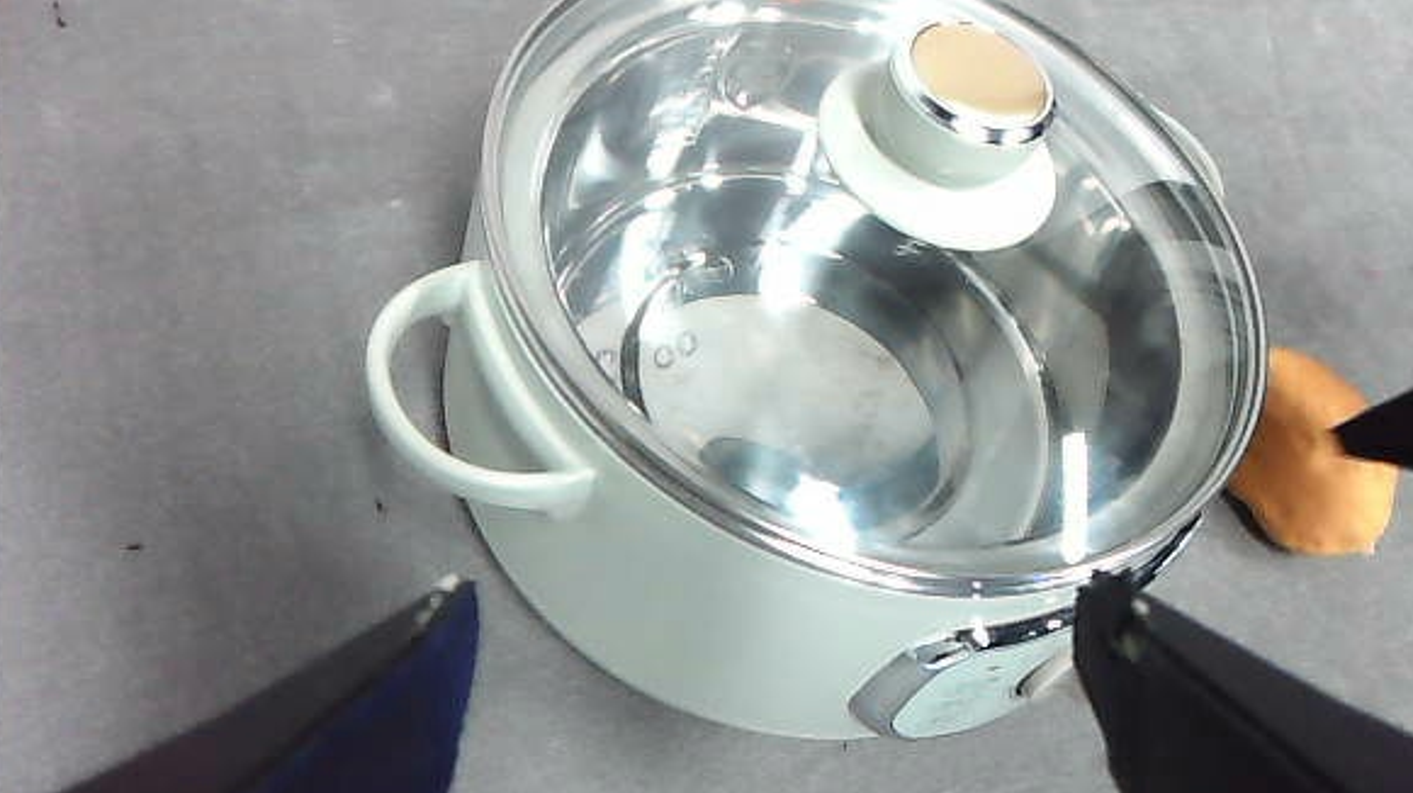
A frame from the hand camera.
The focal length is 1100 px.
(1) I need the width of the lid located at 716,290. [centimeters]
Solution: ~23.5cm.
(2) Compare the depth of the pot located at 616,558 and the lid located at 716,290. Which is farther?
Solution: The lid.
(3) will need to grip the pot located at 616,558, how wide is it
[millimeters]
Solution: ~222mm.
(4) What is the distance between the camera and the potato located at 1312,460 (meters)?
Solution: ~0.450m.
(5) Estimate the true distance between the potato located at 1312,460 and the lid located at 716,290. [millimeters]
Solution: ~251mm.
